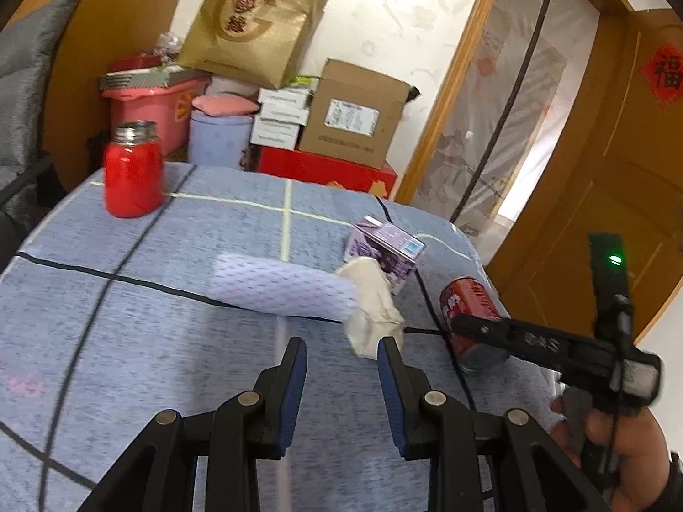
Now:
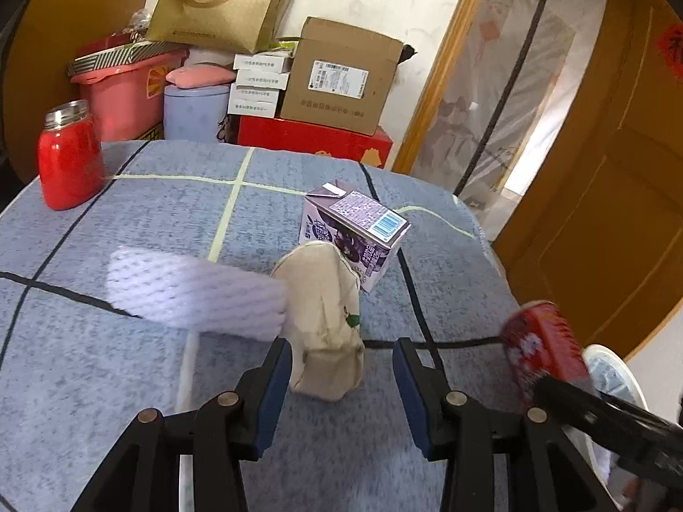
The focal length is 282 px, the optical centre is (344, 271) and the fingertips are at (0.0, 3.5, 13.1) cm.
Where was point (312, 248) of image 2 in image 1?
[363, 261]
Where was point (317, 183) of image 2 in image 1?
[348, 214]
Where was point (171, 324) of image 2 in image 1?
[264, 311]
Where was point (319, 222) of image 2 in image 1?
[363, 244]
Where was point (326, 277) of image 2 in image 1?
[378, 281]
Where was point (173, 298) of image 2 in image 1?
[273, 291]
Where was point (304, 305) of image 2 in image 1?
[366, 297]
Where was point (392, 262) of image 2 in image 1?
[411, 275]
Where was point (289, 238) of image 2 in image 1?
[335, 255]
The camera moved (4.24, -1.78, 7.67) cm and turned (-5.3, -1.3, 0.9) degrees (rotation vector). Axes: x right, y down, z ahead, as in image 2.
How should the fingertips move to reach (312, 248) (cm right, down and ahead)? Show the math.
Match in image 1: (363, 261)
Lens distortion: small
Without the rotation = (363, 261) rotated by (5.3, 1.3, -0.9) degrees = (369, 234)
Disparity in x = 369 - 312 = 57 px
Pixels from centre = 369 - 344 = 25 px
Depth = (focal length * move right - pixels from centre * move ahead) / disparity = (282 * 4.24 - 25 * 7.67) / 57 = (1195.68 - 191.75) / 57 = 1003.93 / 57 = 17.6 cm
Right of the camera = (x - centre x) * depth / focal length = (312 - 344) * 17.6 / 282 = -2.0 cm
Down from the camera = (y - centre y) * depth / focal length = (248 - 271) * 17.6 / 282 = -1.4 cm
From the fingertips = (right, down, depth) - fingertips = (-2.0, -1.4, 17.6) - (0.0, 3.5, 13.1) = (-2.0, -4.9, 4.5) cm
Between the fingers? no
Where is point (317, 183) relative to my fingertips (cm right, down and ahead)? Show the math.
Match in image 1: (348, 214)
Lens distortion: small
Without the rotation = (348, 214) rotated by (5.3, 1.3, -0.9) degrees = (353, 186)
Disparity in x = 353 - 317 = 36 px
Pixels from centre = 353 - 344 = 9 px
Depth = (focal length * move right - pixels from centre * move ahead) / disparity = (282 * 4.24 - 9 * 7.67) / 36 = (1195.68 - 69.03) / 36 = 1126.65 / 36 = 31.3 cm
Right of the camera: about -3.2 cm
Down from the camera: about -10.2 cm
From the fingertips = (right, down, depth) - fingertips = (-3.2, -10.2, 31.3) - (0.0, 3.5, 13.1) = (-3.2, -13.7, 18.2) cm
Between the fingers? no
